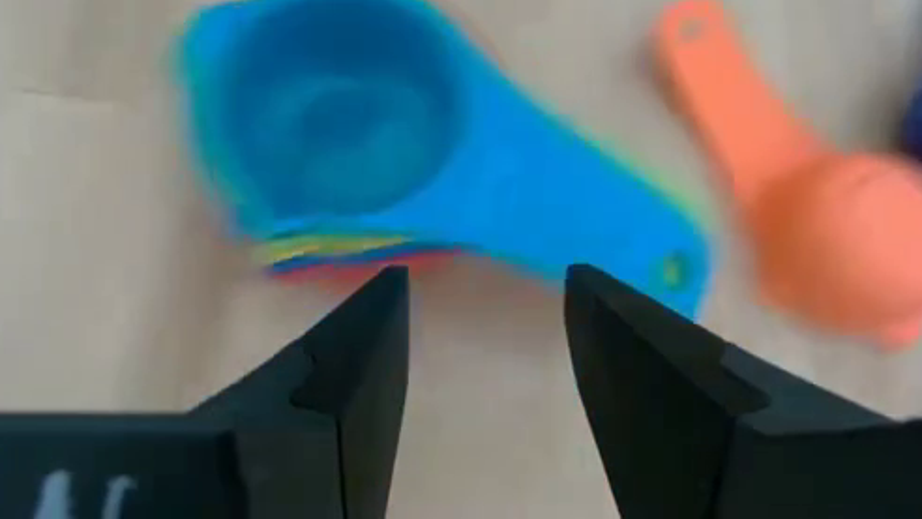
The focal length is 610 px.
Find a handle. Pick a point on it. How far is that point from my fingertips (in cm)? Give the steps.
Where the fingertips would meet: at (483, 288), depth ≈ 10.9 cm
Handle: at (763, 145), depth ≈ 21.8 cm
Ahead = object depth − fingertip depth = 21.8 − 10.9 = 10.9 cm
Right of the fingertips ≈ 11.2 cm
Down from the fingertips ≈ -3.3 cm
Straight-line distance = √(ahead² + right² + down²) = √(10.9² + 11.2² + (-3.3)²) = 16.0 cm
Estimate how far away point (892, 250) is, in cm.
17.9
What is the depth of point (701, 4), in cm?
23.7
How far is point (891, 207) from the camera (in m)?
0.18
